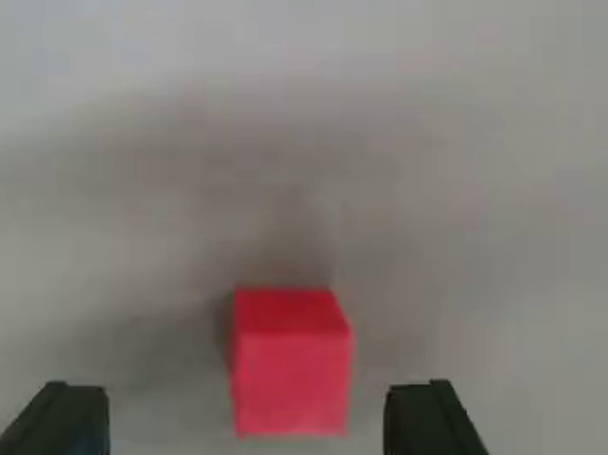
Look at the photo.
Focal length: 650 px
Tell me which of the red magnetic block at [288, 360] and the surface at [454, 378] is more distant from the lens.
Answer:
the surface at [454, 378]
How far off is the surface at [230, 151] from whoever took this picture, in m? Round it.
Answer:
0.21 metres
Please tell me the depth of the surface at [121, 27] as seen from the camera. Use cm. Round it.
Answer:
19 centimetres
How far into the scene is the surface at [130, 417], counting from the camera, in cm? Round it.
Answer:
24 centimetres
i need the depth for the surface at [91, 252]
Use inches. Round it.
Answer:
8 inches
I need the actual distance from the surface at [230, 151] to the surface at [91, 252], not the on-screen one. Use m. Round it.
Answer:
0.06 metres
